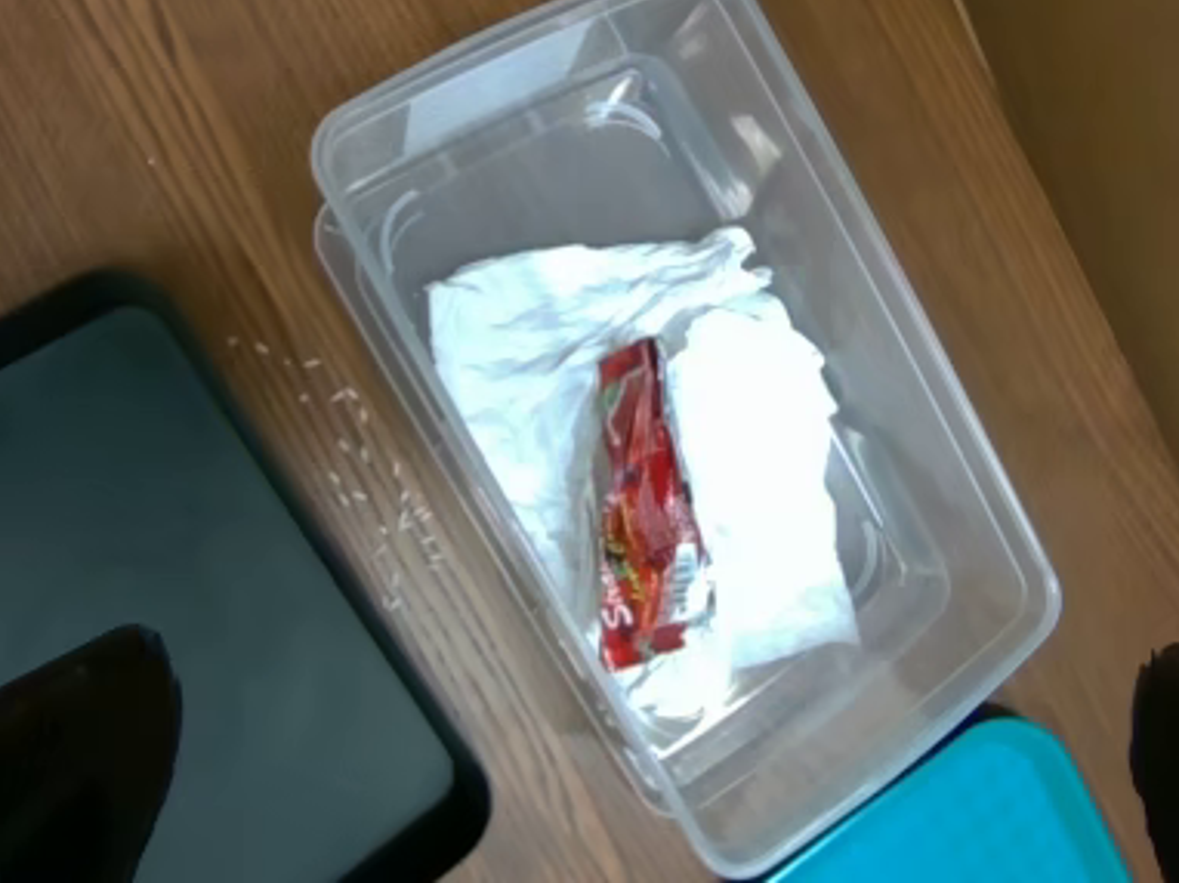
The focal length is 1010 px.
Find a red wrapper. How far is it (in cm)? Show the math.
Position in the image: (652, 554)
Endpoints: (654, 341), (654, 656)
Apparent size = 656 - 341 = 315 px
True size: about 13.0 cm
Distance = focal length * true size / apparent size = 1010 * 13.0 / 315 = 41.7 cm
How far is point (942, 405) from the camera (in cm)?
41.7
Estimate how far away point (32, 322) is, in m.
0.394
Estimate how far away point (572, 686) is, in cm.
45.3
